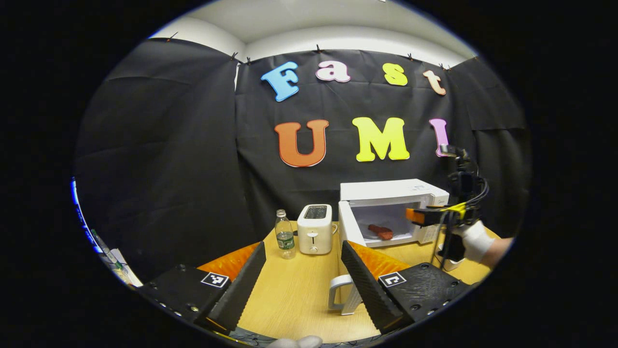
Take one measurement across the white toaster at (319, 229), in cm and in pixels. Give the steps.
Physical size ≈ 11.6 cm
Edge pixels: (297, 229), (332, 229)
Size in the image = 332 − 297 = 35 px
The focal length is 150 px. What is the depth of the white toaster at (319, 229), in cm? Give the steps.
Depth = focal length × physical size ÷ size in the image = 150 × 11.6 ÷ 35 = 49.7 cm
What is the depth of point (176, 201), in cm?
51.4
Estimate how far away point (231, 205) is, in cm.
76.8
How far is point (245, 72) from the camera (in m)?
0.785
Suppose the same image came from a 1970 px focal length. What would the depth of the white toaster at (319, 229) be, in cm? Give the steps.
Depth = focal length × physical size ÷ size in the image = 1970 × 11.6 ÷ 35 = 652.9 cm
